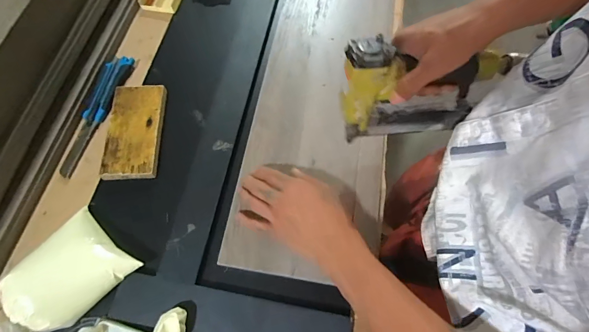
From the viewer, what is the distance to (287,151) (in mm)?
482

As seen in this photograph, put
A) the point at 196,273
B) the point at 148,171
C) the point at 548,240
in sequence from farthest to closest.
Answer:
the point at 148,171 → the point at 196,273 → the point at 548,240

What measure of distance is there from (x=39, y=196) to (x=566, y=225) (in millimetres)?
595

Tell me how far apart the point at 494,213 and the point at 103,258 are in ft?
1.414

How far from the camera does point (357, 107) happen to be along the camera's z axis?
0.396 m

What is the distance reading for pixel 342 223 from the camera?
37.4 cm

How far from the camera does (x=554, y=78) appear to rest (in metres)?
0.294

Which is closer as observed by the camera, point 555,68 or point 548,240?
point 548,240

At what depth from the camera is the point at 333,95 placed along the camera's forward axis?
0.521 m

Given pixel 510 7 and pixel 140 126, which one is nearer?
pixel 510 7

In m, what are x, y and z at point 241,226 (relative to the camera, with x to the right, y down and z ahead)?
(-0.068, 0.078, 0.437)

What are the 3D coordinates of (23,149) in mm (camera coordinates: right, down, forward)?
(-380, -23, 477)

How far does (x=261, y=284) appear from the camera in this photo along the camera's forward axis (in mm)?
429

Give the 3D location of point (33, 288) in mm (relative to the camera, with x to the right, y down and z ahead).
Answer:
(-280, 131, 363)

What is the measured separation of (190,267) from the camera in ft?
1.410

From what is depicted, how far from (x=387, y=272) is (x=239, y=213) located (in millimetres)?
197

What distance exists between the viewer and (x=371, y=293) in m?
0.330

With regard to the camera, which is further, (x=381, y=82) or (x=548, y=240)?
(x=381, y=82)

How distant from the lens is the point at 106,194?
483mm

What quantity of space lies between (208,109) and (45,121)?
0.757 feet

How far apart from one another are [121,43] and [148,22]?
0.064 m

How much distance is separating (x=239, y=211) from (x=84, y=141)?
27.7 centimetres

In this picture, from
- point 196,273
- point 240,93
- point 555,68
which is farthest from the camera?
point 240,93
